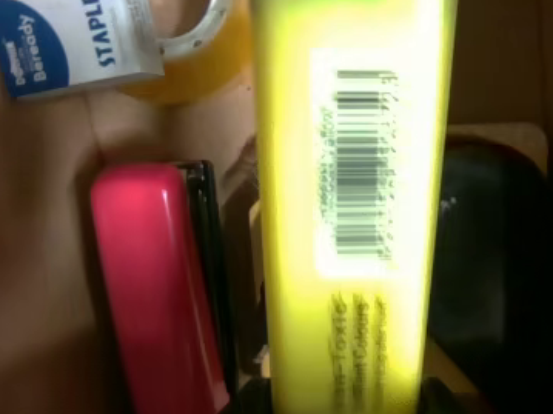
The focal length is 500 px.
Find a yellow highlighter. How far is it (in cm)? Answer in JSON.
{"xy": [353, 10], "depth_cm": 5.8}
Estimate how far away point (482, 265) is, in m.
0.126
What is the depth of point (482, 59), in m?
0.136
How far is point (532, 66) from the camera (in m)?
0.137
